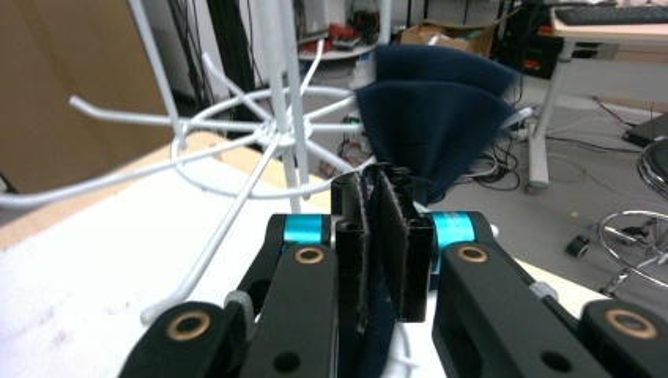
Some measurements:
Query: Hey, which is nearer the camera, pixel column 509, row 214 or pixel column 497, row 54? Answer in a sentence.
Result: In the comparison between pixel column 509, row 214 and pixel column 497, row 54, the closer to the camera is pixel column 509, row 214.
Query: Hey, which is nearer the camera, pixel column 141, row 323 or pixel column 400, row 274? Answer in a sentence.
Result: In the comparison between pixel column 141, row 323 and pixel column 400, row 274, the closer to the camera is pixel column 400, row 274.
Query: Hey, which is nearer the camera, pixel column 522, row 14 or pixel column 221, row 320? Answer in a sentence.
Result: In the comparison between pixel column 522, row 14 and pixel column 221, row 320, the closer to the camera is pixel column 221, row 320.
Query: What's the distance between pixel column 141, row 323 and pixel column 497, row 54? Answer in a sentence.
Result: The segment joining pixel column 141, row 323 and pixel column 497, row 54 has a length of 2.73 m.
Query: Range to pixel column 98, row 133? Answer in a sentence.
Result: The z-distance from the camera to pixel column 98, row 133 is 1.63 m.
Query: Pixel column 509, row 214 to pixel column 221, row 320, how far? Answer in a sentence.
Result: The estimated distance from pixel column 221, row 320 to pixel column 509, row 214 is 1.46 m.
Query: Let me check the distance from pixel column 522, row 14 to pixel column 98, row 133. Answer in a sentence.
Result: Pixel column 522, row 14 and pixel column 98, row 133 are 2.55 m apart.
